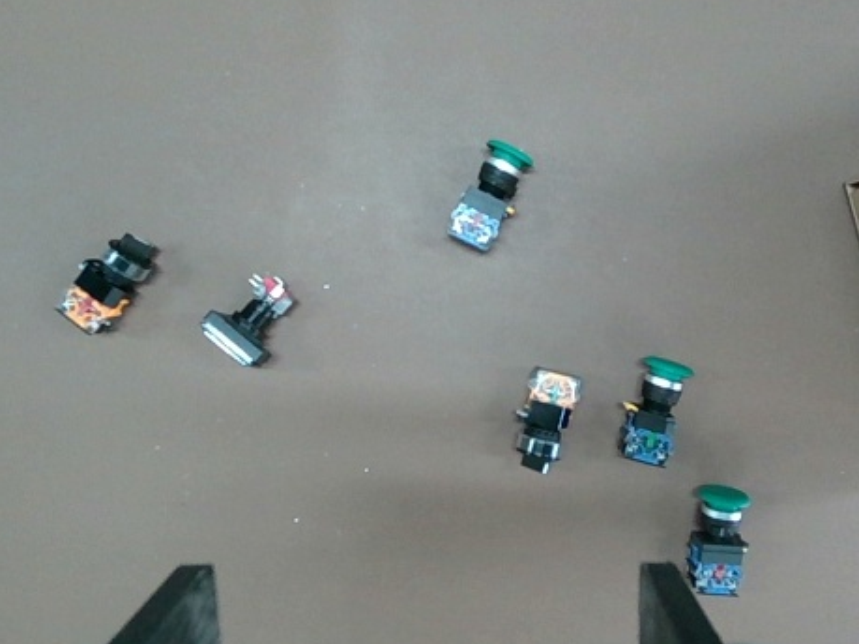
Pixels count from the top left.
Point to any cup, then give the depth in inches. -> I don't see any cup in this image.
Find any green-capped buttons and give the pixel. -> column 717, row 541
